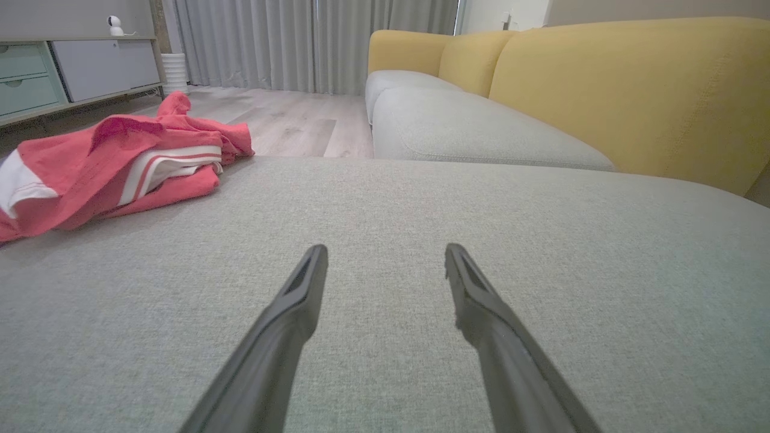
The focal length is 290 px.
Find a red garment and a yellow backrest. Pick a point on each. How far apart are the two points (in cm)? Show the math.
Red garment: at (89, 173), depth ≈ 24.4 cm
Yellow backrest: at (651, 88), depth ≈ 67.2 cm
Difference in the image plane ≈ 93.9 cm
Depth difference = 67.2 − 24.4 = 42.8 cm
Distance = √(difference in the image plane² + depth difference²) = √(93.9² + 42.8²) = 103.2 cm
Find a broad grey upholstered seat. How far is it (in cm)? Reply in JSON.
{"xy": [621, 257], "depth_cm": 26.0}
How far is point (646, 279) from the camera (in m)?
0.24
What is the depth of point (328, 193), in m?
0.33
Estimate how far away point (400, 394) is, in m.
0.16
